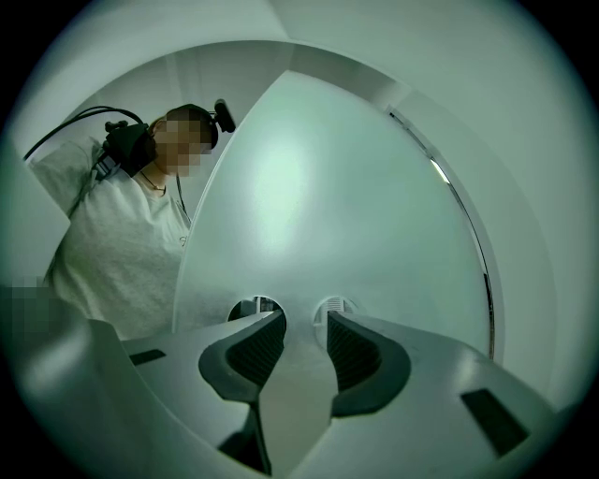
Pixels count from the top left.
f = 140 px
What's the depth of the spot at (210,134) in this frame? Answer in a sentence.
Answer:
The distance from the camera to the spot at (210,134) is 10.6 in.
